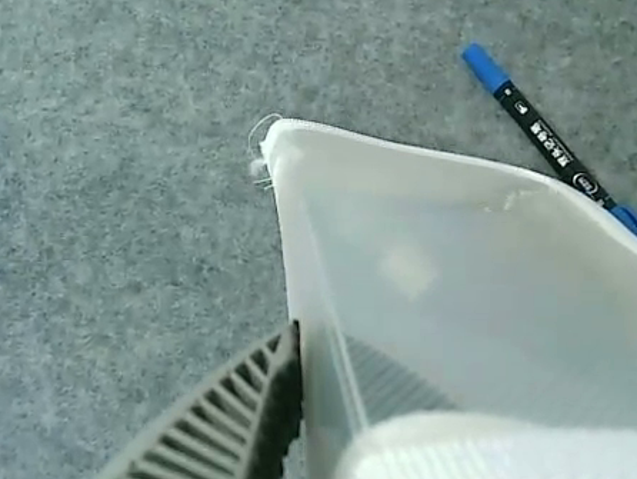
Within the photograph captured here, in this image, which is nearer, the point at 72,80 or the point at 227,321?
the point at 227,321

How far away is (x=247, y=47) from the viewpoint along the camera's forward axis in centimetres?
33.1

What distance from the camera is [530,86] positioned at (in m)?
0.312

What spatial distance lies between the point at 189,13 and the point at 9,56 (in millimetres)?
92

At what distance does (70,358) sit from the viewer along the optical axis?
0.299 metres

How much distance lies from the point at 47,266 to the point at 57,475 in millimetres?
94

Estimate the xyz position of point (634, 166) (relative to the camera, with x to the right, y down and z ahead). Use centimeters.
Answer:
(14.9, -3.5, 29.7)

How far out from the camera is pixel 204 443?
0.101 m

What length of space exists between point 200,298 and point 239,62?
0.119 m

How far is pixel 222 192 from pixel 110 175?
0.179ft

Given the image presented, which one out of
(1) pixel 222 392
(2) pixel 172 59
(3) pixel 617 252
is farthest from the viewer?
(2) pixel 172 59

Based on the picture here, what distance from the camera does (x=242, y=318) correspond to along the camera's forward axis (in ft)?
0.971

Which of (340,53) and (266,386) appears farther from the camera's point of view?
(340,53)

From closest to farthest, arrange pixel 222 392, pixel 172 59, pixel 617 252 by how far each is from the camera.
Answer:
pixel 222 392 < pixel 617 252 < pixel 172 59

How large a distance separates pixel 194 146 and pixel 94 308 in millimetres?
89

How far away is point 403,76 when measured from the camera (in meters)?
0.319

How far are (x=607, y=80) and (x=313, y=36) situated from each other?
0.146 m

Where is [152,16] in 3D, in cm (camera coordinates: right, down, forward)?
(-8.3, -11.2, 34.1)

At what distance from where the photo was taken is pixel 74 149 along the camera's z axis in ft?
1.069

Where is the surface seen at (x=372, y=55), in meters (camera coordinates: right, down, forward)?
(0.027, -0.091, 0.324)

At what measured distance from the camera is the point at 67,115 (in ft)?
1.085

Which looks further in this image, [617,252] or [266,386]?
[617,252]

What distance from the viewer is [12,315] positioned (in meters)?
0.307
